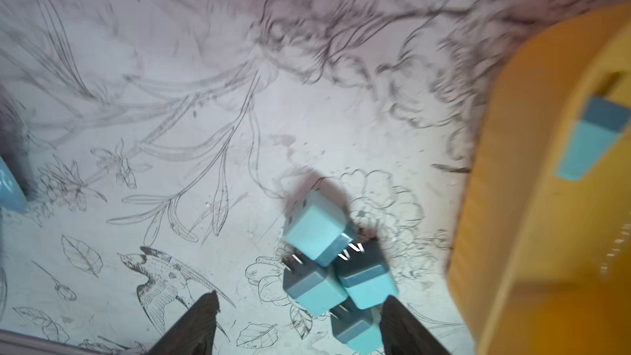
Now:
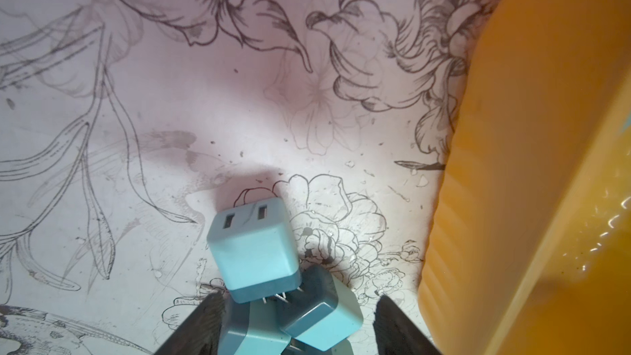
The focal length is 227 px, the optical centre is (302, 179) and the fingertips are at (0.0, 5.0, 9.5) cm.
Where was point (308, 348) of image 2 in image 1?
[353, 309]
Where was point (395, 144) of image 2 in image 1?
[432, 152]
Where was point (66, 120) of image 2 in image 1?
[221, 125]
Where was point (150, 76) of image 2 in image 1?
[275, 101]
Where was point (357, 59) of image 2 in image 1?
[408, 92]
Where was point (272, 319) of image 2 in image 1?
[331, 276]
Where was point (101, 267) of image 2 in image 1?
[215, 226]
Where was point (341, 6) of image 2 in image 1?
[400, 60]
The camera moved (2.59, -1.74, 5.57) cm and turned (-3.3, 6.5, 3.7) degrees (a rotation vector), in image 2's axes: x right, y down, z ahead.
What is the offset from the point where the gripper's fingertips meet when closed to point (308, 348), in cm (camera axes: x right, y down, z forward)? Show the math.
Match in image 1: (353, 309)
Lens distortion: small
With the camera's turn undone = (353, 309) rotated by (3.3, -6.5, -3.7) degrees = (333, 287)
Parallax in y = 287 - 348 = -61 px
Pixels from centre = 287 - 179 = 108 px
Depth = (focal length * move down - pixels from centre * move ahead) / parallax = (227 * (-1.74) - 108 * 5.57) / (-61) = (-394.98 - 601.56) / (-61) = -996.54 / (-61) = 16.3 cm
Right of the camera ~ 0.5 cm
Down from the camera ~ 11.4 cm
From the fingertips = (right, down, depth) - fingertips = (0.5, 11.4, 16.3) - (0.0, 5.0, 9.5) = (0.5, 6.4, 6.8) cm
Between the fingers? no
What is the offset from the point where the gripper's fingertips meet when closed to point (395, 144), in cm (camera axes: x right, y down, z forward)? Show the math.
Match in image 1: (432, 152)
Lens distortion: small, but non-square pixels can throw off triangulation
Depth by eye ~ 12.4 cm
Right of the camera = (x - centre x) * depth / focal length = (395 - 302) * 12.4 / 227 = 5.1 cm
Down from the camera = (y - centre y) * depth / focal length = (144 - 179) * 12.4 / 227 = -1.9 cm
From the fingertips = (right, down, depth) - fingertips = (5.1, -1.9, 12.4) - (0.0, 5.0, 9.5) = (5.1, -6.9, 2.9) cm
Between the fingers? no
